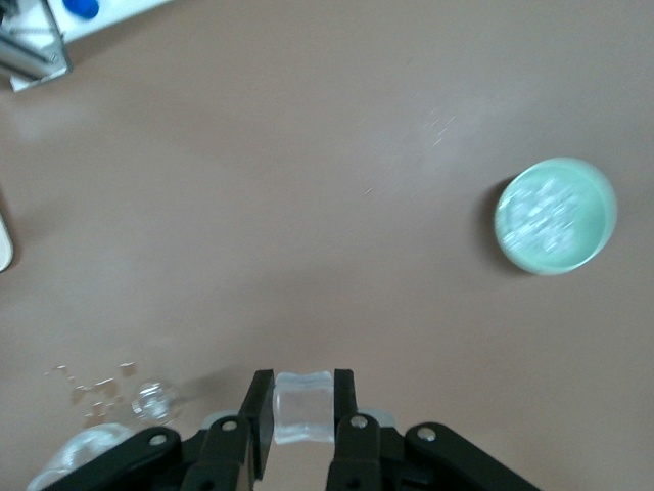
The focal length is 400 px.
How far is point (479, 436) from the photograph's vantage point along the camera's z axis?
21.99 inches

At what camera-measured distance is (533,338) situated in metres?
0.541

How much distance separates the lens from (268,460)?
0.581 metres

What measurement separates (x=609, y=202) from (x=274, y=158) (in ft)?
1.397

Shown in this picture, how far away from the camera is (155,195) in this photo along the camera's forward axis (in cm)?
55.5

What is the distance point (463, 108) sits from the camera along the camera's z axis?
519 mm

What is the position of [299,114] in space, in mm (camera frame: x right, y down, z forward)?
(-40, -179, 533)

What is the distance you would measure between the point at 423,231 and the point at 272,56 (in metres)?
0.311

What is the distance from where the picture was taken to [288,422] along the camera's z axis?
0.159m

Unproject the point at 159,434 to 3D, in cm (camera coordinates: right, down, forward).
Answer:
(-4.7, 5.2, 10.9)

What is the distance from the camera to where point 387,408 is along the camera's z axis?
0.563m

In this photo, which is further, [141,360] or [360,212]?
[141,360]

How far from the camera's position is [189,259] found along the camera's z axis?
0.561 metres

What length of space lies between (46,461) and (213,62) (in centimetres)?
64.8

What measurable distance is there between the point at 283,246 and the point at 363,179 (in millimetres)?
142

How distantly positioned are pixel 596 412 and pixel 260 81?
65.1cm

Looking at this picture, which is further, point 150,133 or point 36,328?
point 36,328

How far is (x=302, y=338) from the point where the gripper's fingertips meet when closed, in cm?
40.5

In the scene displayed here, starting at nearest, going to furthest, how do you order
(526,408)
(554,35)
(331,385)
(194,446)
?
(194,446), (331,385), (554,35), (526,408)

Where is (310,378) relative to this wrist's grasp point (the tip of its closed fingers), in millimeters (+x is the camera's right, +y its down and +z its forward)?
(3, -5, 0)

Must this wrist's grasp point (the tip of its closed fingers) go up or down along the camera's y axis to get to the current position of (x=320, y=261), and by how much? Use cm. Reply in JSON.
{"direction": "up", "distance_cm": 4.0}

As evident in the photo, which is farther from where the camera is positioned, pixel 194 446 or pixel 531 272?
pixel 531 272

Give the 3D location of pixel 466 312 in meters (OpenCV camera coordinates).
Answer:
(0.189, 0.090, 0.543)

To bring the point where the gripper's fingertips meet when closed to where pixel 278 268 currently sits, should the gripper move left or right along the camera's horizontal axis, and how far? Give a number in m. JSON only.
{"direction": "left", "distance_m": 0.060}

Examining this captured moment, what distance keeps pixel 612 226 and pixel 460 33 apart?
308 mm

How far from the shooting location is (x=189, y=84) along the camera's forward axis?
1.766ft

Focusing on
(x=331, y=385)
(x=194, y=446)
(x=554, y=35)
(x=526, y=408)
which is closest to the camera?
(x=194, y=446)
